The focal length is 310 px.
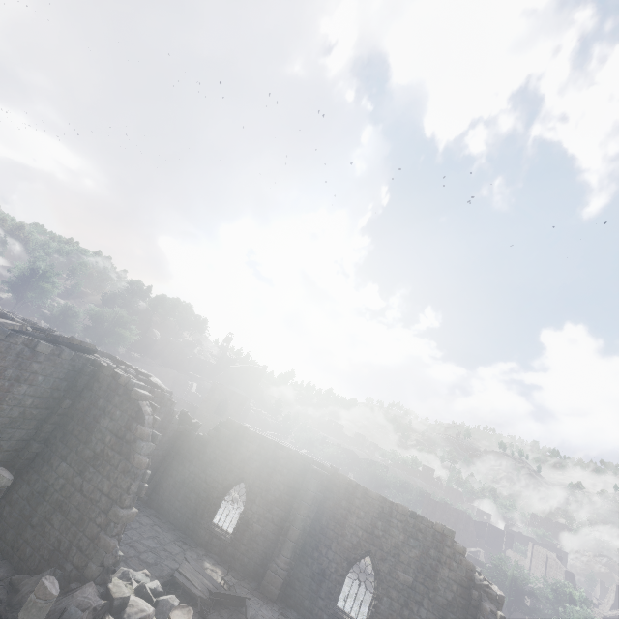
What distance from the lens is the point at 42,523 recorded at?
437 inches

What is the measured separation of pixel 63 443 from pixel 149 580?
21.3 ft

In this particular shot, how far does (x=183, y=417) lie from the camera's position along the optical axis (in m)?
21.8

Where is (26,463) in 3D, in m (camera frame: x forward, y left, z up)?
(12.20, 11.15, -6.08)

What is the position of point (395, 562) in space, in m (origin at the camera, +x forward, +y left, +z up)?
(16.33, -4.52, -13.34)

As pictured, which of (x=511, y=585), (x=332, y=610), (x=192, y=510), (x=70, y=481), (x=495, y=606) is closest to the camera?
(x=70, y=481)

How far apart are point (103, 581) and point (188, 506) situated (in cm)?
965

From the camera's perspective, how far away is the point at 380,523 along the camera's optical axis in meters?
17.2

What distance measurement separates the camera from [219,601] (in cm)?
1365

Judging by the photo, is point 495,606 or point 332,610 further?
point 332,610

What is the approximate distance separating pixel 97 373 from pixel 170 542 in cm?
1066

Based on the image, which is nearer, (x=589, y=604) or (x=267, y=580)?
(x=267, y=580)

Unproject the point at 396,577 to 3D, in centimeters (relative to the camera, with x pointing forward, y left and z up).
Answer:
(1599, -447, -1387)

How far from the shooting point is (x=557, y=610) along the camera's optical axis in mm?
42844

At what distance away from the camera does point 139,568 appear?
13.8m

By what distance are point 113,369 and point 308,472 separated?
1223 centimetres

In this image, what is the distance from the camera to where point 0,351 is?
10664 mm

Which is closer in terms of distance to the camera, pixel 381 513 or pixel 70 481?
pixel 70 481

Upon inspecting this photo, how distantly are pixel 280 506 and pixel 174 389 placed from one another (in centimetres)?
6523

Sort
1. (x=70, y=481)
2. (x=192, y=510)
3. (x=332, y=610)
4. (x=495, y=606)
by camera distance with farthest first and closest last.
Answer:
(x=192, y=510) > (x=332, y=610) > (x=495, y=606) > (x=70, y=481)

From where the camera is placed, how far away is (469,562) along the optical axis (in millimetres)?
15836

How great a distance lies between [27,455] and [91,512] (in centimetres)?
381

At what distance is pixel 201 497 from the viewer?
19.4 metres
